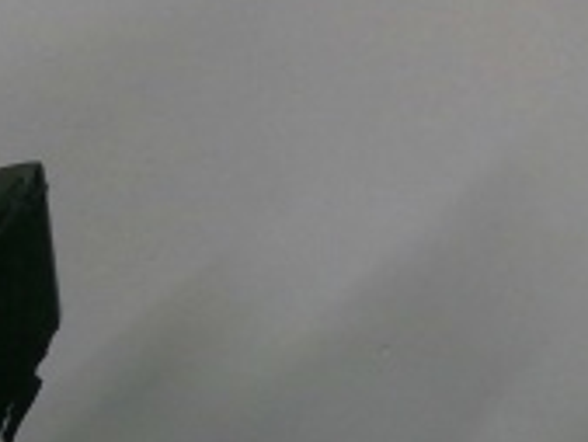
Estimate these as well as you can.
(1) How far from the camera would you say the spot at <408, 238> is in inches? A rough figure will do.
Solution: 5 in.
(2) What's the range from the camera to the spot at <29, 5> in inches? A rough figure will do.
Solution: 6 in.
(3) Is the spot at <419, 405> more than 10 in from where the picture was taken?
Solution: No.
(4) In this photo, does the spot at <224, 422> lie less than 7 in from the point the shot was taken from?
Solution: Yes.
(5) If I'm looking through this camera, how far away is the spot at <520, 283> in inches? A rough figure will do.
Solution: 5 in.
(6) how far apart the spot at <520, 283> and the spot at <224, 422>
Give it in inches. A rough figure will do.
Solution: 2 in.
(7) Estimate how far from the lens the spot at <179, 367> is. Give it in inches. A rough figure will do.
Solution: 5 in.
